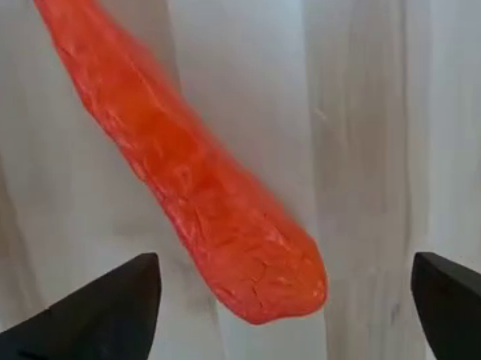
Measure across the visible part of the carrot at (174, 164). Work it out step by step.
Real size ≈ 12.5 cm
Opposite edges: (36, 6), (305, 315)
Size in pixels = √((305 - 36)² + (315 - 6)²) = 410 px
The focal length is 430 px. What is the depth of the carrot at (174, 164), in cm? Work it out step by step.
Distance = focal length × real size / size in pixels = 430 × 12.5 / 410 = 13.1 cm
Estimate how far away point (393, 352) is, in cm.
18.7
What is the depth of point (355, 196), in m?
0.165
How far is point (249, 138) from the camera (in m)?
0.156
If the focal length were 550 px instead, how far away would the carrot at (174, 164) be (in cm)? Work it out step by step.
Distance = focal length × real size / size in pixels = 550 × 12.5 / 410 = 16.8 cm
